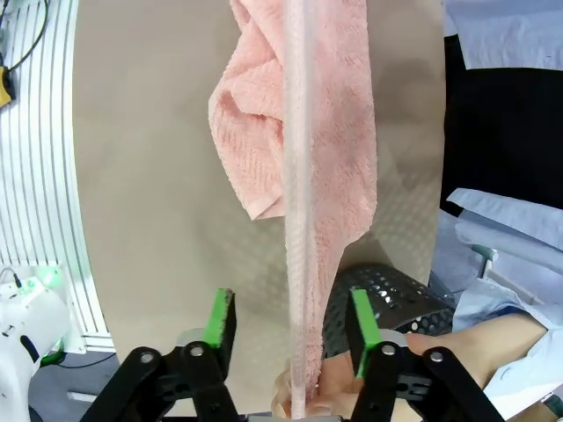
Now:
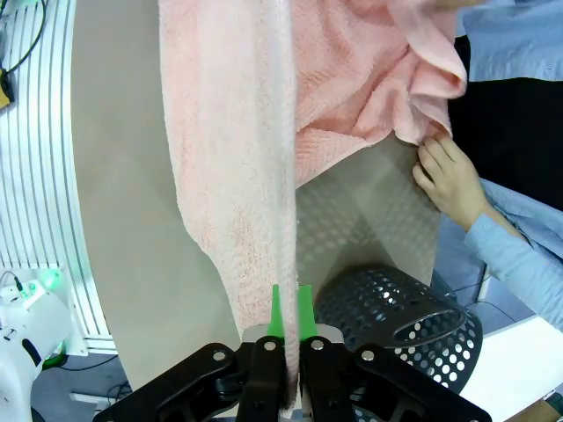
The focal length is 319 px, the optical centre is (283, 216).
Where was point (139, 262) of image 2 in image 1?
[138, 259]
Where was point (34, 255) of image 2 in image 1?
[33, 252]
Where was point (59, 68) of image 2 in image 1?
[60, 65]
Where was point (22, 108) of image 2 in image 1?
[23, 105]
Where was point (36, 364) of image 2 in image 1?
[34, 361]
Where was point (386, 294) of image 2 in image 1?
[383, 293]
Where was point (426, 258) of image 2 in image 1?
[423, 259]
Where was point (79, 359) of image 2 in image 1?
[77, 356]
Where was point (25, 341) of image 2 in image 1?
[23, 337]
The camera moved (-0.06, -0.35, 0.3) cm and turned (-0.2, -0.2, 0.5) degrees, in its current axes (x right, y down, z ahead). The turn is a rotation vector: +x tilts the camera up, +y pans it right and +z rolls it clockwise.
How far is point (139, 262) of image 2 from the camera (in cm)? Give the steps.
Match in image 1: (138, 259)
Lens distortion: too large to triangulate
Estimated depth ≈ 45.7 cm
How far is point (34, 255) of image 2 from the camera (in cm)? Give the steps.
Match in image 1: (33, 252)
Lens distortion: too large to triangulate
Estimated depth ≈ 56.1 cm
